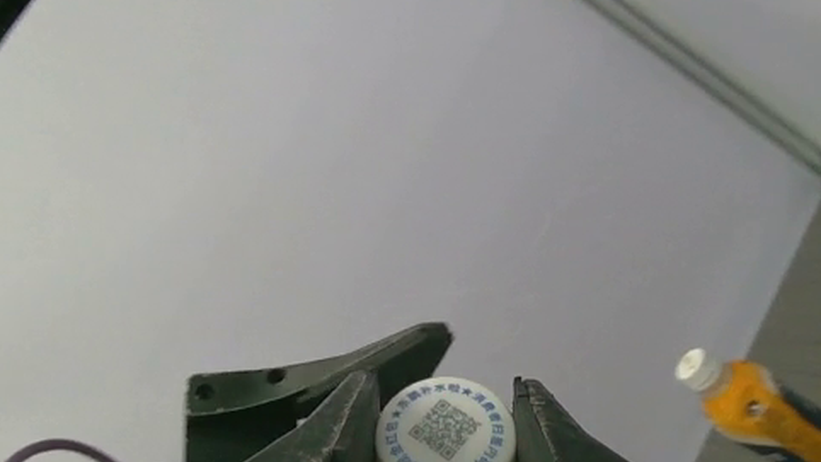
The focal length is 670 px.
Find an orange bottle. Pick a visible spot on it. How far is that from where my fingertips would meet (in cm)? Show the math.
Where the fingertips would meet: at (449, 395), depth ~ 14.9 cm
Orange bottle: at (753, 410), depth ~ 50.4 cm
Ahead = object depth - fingertip depth = 50.4 - 14.9 = 35.5 cm
Right of the fingertips ~ 22.4 cm
Down from the fingertips ~ 5.4 cm
Straight-line distance = sqrt(ahead**2 + right**2 + down**2) = sqrt(35.5**2 + 22.4**2 + 5.4**2) = 42.3 cm
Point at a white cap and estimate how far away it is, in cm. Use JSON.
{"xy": [447, 433], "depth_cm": 13.2}
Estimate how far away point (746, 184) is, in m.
0.927
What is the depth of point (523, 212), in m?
0.855
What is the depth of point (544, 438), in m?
0.107
